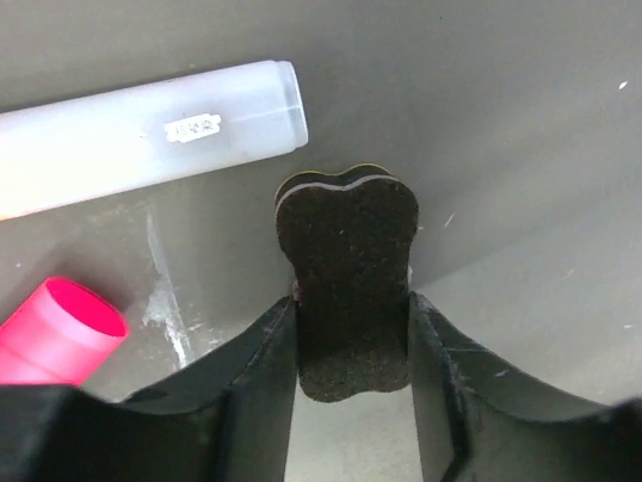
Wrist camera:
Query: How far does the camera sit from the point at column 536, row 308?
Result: Estimated at 16.8 cm.
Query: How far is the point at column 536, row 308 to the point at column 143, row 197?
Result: Close to 13.9 cm.
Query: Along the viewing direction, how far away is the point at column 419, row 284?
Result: Estimated at 15.6 cm.
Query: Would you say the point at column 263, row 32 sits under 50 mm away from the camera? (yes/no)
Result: No
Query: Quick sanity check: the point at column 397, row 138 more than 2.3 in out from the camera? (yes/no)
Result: Yes
